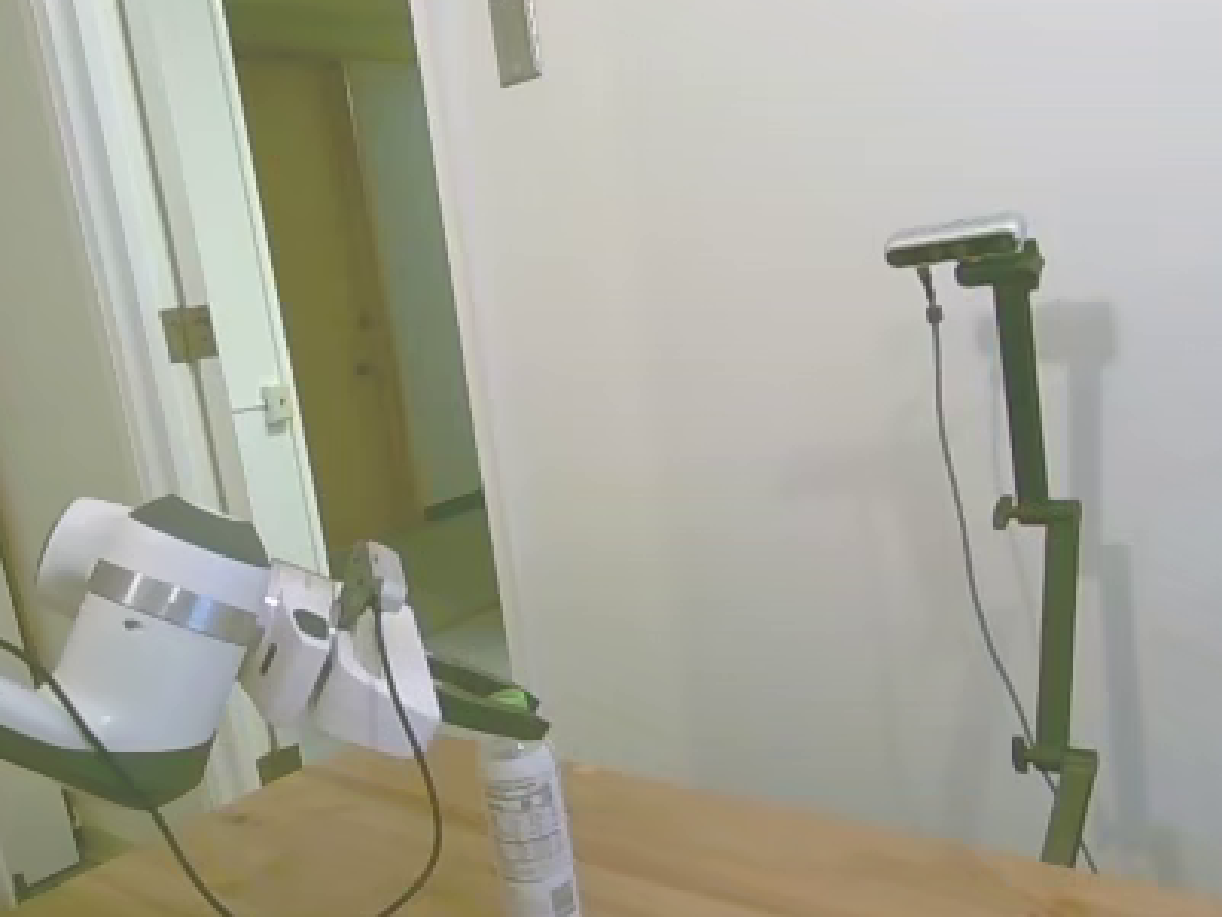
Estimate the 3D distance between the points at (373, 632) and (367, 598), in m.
0.064
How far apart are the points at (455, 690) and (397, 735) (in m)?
0.089
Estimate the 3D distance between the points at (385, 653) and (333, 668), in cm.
7.4
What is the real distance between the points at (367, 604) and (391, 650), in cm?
7.5
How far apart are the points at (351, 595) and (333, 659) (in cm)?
15.0
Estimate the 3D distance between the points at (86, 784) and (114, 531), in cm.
14.6
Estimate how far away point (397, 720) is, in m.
0.751
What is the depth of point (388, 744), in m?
0.756
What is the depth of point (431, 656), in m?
0.873
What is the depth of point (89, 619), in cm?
67.4
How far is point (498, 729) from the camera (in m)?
0.854
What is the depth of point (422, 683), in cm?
79.7
